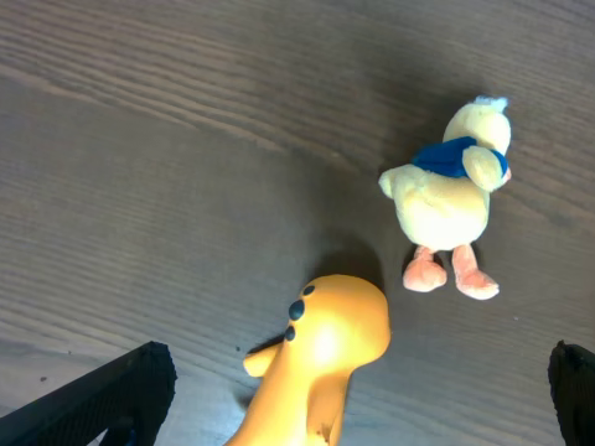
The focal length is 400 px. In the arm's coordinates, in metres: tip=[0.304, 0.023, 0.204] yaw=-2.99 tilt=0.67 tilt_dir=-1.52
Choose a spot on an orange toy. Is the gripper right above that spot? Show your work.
Orange toy: at (336, 340)
Where the gripper would land: (334, 329)
Offset right in the picture ≈ 0.001 m
Offset up in the picture ≈ -0.006 m
Picture right, in the arm's axes = (cos(yaw), sin(yaw)) = (cos(-2.99), sin(-2.99)) = (-0.989, -0.151)
Picture up, in the arm's axes = (-sin(yaw), cos(yaw)) = (0.151, -0.989)
Move = offset right · picture right + offset up · picture up = 0.001 · (-0.989, -0.151) + (-0.006) · (0.151, -0.989) = (-0.002, 0.006) m
Target = tip + move = (0.304, 0.023) + (-0.002, 0.006) = (0.302, 0.029) m
Length of the move = √((-0.002)² + 0.006²) = 0.006 m
Lined up (within 0.02 m)? 0.006 < 0.02, so yes
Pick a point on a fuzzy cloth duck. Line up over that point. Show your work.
Fuzzy cloth duck: at (438, 187)
Where the gripper would land: (334, 329)
Offset right in the picture ≈ 0.065 m
Offset up in the picture ≈ 0.091 m
Picture right, in the arm's axes = (cos(yaw), sin(yaw)) = (cos(-2.99), sin(-2.99)) = (-0.989, -0.151)
Picture up, in the arm's axes = (-sin(yaw), cos(yaw)) = (0.151, -0.989)
Move = offset right · picture right + offset up · picture up = 0.065 · (-0.989, -0.151) + 0.091 · (0.151, -0.989) = (-0.051, -0.100) m
Target = tip + move = (0.304, 0.023) + (-0.051, -0.100) = (0.253, -0.077) m
Length of the move = √((-0.051)² + (-0.100)²) = 0.112 m
Lined up to begin with (within 0.02 m)? 0.112 ≥ 0.02, so no
